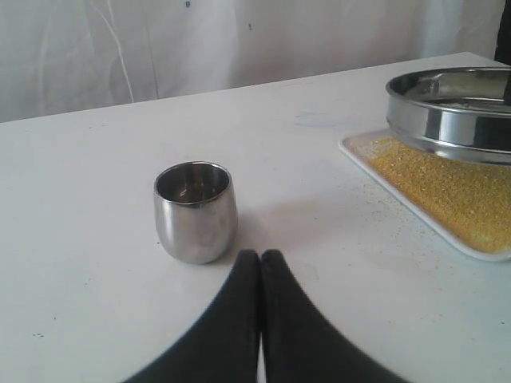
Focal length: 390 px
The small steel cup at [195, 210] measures 3 inches across.
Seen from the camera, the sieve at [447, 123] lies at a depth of 12 inches.
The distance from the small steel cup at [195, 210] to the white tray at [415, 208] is 9 inches.
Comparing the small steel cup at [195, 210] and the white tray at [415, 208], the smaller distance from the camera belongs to the small steel cup.
